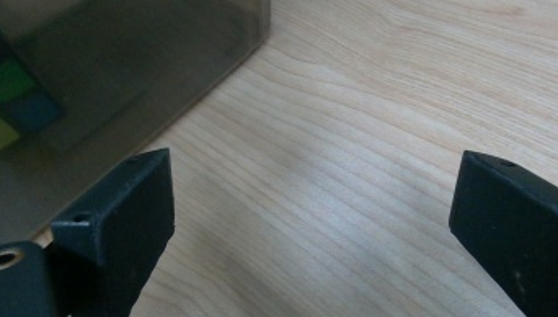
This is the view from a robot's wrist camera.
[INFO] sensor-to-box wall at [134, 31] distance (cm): 12.0
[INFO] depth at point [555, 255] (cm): 6.5
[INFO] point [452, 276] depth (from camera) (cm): 11.7
